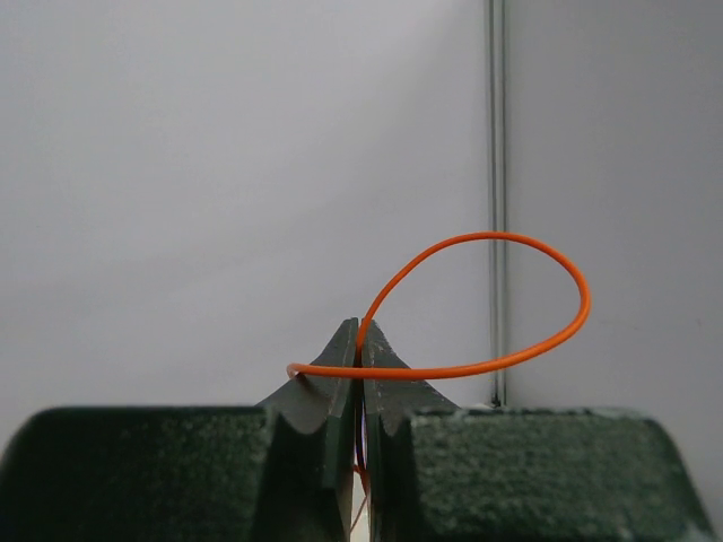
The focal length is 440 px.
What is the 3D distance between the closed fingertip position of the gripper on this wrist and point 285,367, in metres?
0.588

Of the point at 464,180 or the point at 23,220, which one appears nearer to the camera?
the point at 23,220

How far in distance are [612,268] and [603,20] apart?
38.7 cm

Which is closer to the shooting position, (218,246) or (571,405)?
(218,246)

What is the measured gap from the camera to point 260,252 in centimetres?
63.6

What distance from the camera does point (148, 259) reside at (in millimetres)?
551

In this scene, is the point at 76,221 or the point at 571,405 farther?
the point at 571,405

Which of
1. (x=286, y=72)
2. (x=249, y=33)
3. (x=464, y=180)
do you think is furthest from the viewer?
(x=464, y=180)

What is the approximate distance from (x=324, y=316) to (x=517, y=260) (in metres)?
0.442

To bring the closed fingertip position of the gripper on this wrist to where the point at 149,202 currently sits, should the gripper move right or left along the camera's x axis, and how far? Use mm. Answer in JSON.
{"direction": "left", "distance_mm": 259}

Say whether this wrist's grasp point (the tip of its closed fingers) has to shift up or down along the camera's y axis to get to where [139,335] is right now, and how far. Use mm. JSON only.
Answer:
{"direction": "down", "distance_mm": 58}

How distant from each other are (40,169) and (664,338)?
2.958ft

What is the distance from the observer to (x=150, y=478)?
0.101 ft

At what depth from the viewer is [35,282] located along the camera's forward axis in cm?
48.9

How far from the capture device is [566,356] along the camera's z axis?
89.3cm

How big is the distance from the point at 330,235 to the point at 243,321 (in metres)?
0.186

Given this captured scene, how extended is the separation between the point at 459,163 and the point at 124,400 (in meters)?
0.661

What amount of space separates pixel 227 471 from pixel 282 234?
2.073ft

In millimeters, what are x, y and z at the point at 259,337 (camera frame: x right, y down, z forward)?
(-159, 89, 670)

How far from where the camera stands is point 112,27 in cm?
47.0

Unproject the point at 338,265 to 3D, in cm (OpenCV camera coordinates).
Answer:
(-4.2, -2.0, 71.9)

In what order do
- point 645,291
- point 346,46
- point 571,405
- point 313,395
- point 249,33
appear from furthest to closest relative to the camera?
point 571,405 → point 645,291 → point 346,46 → point 249,33 → point 313,395

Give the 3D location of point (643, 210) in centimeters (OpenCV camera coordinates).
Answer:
(43.7, -10.6, 68.8)

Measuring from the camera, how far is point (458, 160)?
0.814 meters

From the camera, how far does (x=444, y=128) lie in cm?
77.5

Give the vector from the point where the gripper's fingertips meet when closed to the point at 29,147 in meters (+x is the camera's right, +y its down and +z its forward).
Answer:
(-0.346, -0.153, 0.306)

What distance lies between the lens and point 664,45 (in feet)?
1.969
